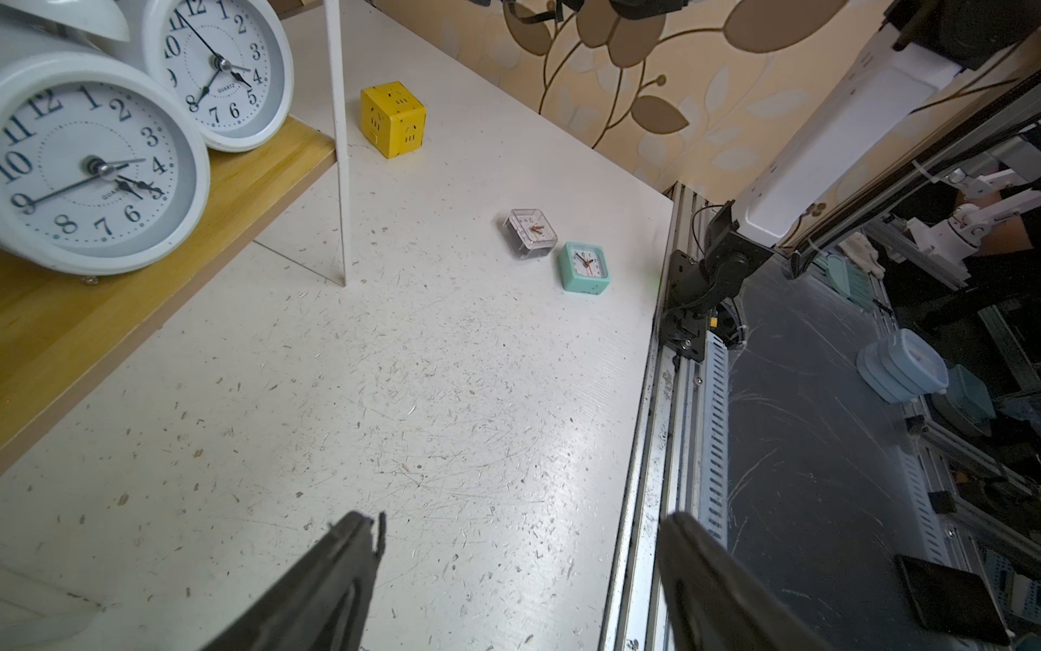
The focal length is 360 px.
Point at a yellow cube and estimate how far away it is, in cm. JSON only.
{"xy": [392, 125], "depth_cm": 45.5}
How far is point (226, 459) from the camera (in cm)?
28.1
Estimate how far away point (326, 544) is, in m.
0.078
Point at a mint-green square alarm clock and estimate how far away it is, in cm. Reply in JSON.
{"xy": [583, 263], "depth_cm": 49.2}
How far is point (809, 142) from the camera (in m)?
0.351
